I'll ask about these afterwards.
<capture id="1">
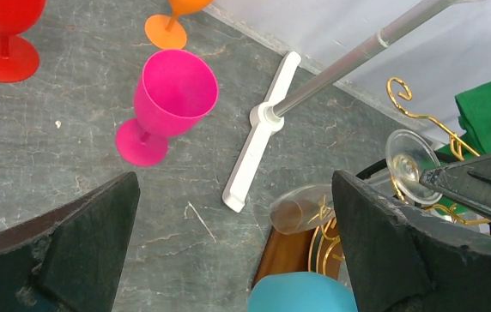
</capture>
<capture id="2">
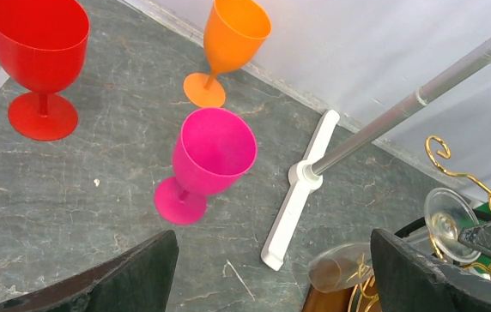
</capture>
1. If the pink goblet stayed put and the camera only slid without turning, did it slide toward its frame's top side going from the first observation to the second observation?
yes
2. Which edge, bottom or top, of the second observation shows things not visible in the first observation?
top
